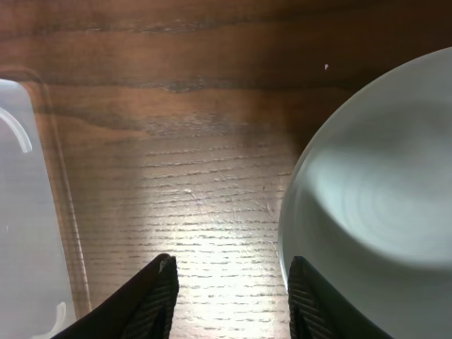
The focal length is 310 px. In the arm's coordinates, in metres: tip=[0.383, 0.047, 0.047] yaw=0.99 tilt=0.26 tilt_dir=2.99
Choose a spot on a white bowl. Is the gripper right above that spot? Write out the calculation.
White bowl: at (406, 215)
Spot straight below the gripper: (242, 215)
Error right in the image ≈ 0.077 m
Error up in the image ≈ 0.005 m
Image right, in the arm's axes = (cos(yaw), sin(yaw)) = (cos(0.99), sin(0.99)) = (0.549, 0.836)
Image up, in the arm's axes = (-sin(yaw), cos(yaw)) = (-0.836, 0.549)
Move = error right · image right + error up · image up = 0.077 · (0.549, 0.836) + 0.005 · (-0.836, 0.549) = (0.038, 0.067) m
Goal = tip + move = (0.383, 0.047) + (0.038, 0.067) = (0.421, 0.114) m
Length of the move = √(0.038² + 0.067²) = 0.077 m
Lined up (within 0.02 m)? 0.077 ≥ 0.02, so no
